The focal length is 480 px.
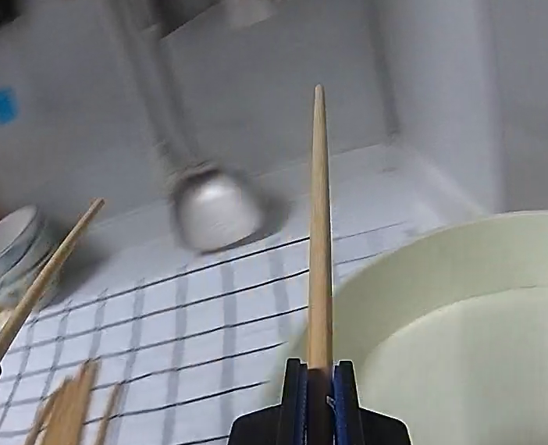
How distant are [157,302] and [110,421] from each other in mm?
133

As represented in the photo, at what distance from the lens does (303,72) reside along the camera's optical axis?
529 mm

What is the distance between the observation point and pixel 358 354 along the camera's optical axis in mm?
285

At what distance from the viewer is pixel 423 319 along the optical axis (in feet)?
0.995

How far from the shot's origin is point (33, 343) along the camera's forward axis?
451mm

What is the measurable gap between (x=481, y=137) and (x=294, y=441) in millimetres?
303

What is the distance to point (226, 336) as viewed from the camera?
1.263 feet

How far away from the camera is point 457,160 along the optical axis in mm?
387

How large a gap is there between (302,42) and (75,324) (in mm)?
386

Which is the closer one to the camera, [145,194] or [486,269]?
[486,269]

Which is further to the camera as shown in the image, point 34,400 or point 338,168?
point 338,168

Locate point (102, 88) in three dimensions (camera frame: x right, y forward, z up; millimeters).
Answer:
(-197, 512, 155)

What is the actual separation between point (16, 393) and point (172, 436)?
20.0cm

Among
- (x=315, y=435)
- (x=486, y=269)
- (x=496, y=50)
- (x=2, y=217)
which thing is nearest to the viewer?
(x=315, y=435)

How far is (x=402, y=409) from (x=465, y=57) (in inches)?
9.51

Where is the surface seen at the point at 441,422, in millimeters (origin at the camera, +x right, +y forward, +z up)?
(91, 235, -109)

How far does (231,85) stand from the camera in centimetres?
52.9

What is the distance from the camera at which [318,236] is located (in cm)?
15.9

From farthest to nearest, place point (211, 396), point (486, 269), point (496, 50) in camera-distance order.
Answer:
point (211, 396) → point (486, 269) → point (496, 50)

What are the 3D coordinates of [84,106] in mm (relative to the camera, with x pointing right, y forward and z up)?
(-222, 520, 138)

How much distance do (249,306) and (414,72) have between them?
0.878 ft

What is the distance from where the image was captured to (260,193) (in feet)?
1.893

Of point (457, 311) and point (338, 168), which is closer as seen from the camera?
point (457, 311)
